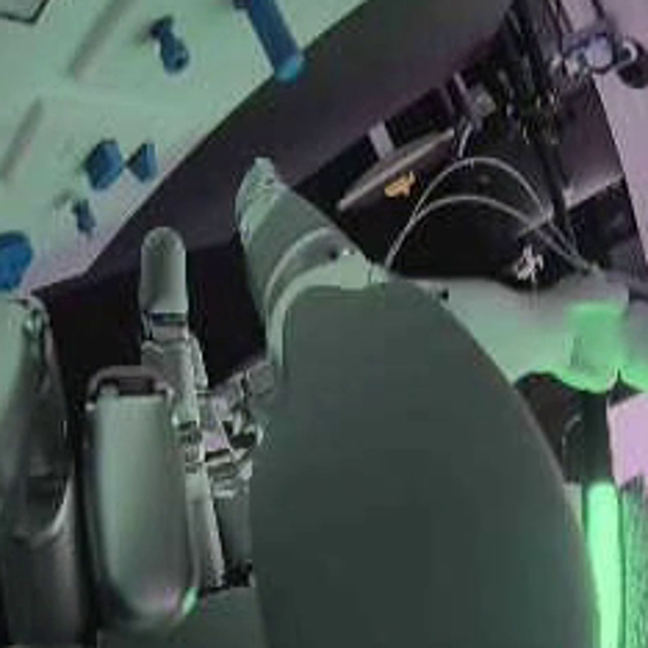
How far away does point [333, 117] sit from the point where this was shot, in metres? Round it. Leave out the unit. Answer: 0.47
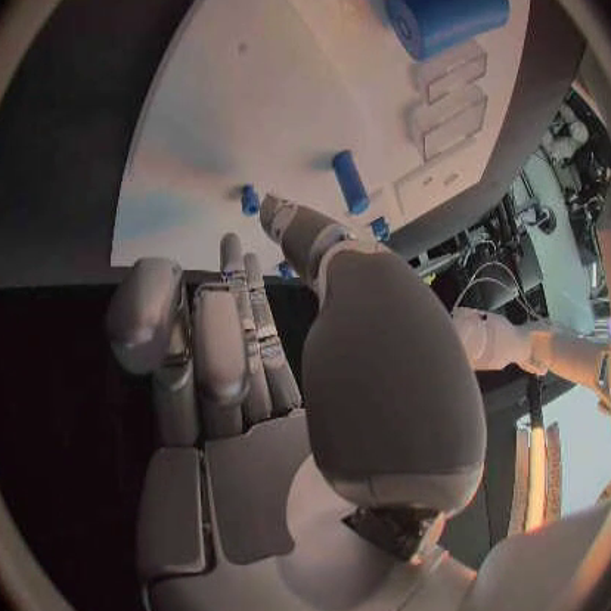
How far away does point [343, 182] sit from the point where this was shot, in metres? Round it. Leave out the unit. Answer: 0.13
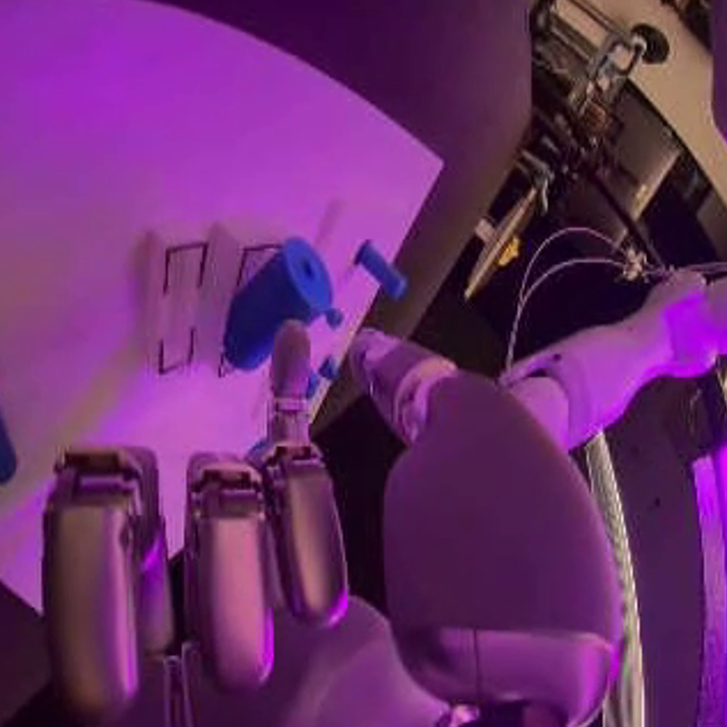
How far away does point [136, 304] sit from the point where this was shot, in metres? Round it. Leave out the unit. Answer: 0.11
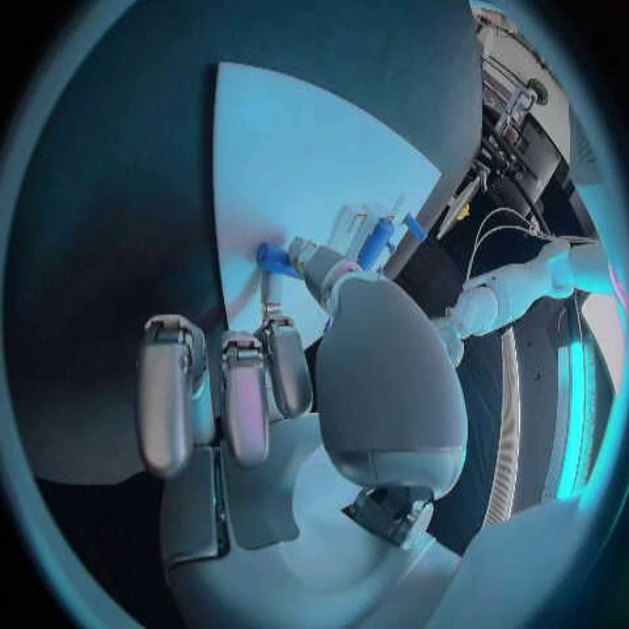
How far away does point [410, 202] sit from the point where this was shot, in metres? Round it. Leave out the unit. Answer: 0.24
